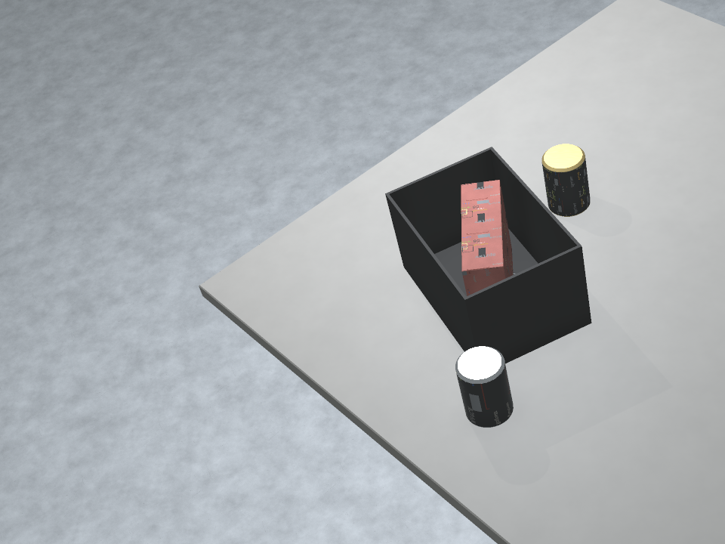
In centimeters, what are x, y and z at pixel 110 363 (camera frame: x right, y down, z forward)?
(-66.5, 24.2, 350.2)

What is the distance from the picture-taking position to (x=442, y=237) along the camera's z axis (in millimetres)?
2303

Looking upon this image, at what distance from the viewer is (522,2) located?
4338 mm

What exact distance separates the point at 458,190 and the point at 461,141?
30.4 centimetres

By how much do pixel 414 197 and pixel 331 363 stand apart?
12.27 inches

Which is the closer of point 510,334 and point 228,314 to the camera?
point 510,334

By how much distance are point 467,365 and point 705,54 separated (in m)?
0.971

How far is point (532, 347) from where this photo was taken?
2.106 m

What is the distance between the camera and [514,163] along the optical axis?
2.455m

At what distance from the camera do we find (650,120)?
2.464 metres

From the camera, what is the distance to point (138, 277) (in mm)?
3733

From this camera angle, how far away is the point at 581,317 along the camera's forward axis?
2110 millimetres

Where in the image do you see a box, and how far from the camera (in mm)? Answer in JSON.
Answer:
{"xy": [484, 236], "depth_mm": 2082}

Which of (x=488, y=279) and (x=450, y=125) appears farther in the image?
(x=450, y=125)

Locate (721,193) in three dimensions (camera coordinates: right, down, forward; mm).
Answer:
(618, -136, 2284)

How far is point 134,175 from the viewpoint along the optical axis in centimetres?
408.7

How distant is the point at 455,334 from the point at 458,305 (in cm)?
11.5

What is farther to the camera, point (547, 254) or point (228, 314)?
point (228, 314)
